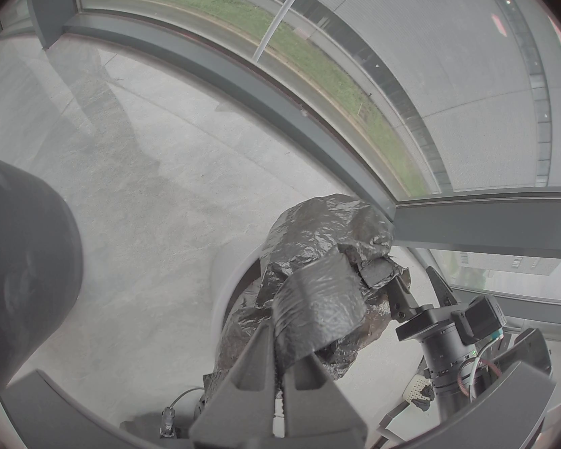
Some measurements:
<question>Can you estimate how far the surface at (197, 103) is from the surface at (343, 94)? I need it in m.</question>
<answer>Approximately 0.351 m.</answer>
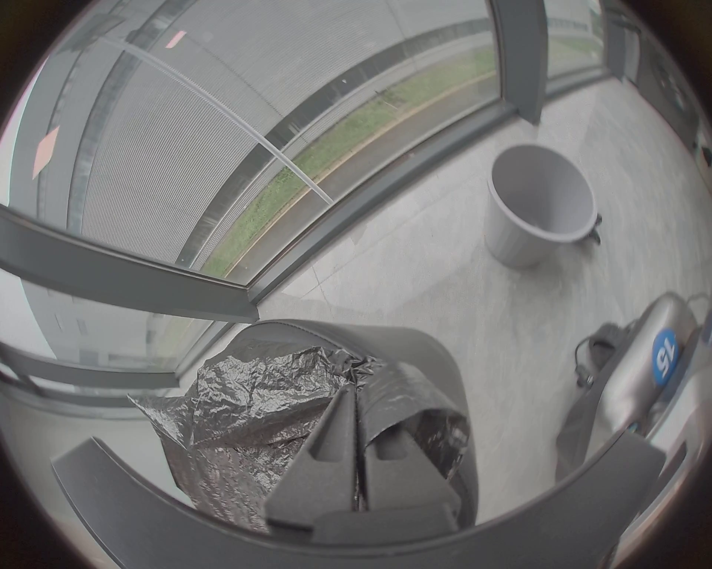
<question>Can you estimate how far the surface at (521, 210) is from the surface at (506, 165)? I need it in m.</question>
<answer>Approximately 0.186 m.</answer>
